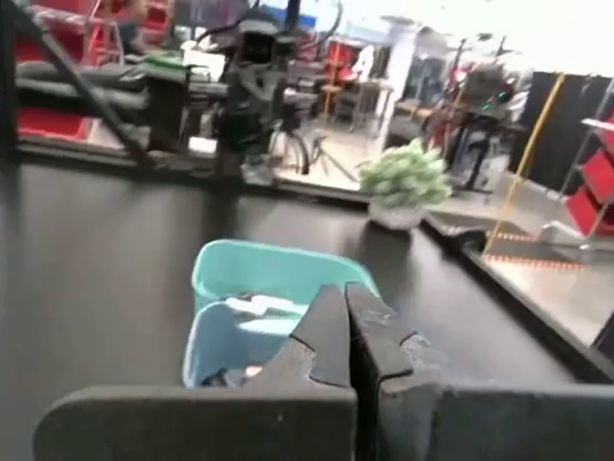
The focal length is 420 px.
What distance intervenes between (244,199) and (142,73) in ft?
1.427

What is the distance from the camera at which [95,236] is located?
1.430ft

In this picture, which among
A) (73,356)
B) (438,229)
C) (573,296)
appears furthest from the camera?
(573,296)

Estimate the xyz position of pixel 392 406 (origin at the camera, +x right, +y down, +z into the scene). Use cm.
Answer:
(1.2, 2.6, 6.1)

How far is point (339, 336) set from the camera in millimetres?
77

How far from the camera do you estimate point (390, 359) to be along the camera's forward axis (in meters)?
0.066

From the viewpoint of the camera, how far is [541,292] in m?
2.507

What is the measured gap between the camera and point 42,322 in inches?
11.86

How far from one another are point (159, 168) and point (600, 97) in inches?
167.15

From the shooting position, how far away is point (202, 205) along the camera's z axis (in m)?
0.607

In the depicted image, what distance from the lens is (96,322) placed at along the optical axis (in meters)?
0.317

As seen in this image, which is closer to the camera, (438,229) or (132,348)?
(132,348)

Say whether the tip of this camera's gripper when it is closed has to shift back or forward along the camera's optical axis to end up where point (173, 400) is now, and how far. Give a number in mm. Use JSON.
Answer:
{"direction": "back", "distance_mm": 75}

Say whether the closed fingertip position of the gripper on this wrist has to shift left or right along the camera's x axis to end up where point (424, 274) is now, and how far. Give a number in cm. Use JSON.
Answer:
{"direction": "right", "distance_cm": 15.1}

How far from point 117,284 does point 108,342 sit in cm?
7.9

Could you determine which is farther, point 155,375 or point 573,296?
point 573,296

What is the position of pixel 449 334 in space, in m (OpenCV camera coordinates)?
(0.149, 0.109, 0.438)

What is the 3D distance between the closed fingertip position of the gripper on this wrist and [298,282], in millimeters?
307

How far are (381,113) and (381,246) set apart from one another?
13.464 feet

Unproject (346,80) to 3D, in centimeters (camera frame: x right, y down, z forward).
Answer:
(40.3, -156.7, 434.1)

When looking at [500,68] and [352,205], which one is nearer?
[352,205]

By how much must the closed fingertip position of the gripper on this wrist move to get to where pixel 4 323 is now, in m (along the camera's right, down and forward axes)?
(-0.227, 0.049, 0.181)

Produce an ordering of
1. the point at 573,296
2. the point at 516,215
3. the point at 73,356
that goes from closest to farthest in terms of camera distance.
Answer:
the point at 73,356
the point at 573,296
the point at 516,215

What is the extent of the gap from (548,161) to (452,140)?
0.937 m

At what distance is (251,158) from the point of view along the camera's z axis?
0.728 metres

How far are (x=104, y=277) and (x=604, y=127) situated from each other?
421.2 centimetres

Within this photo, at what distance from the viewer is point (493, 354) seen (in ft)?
1.388
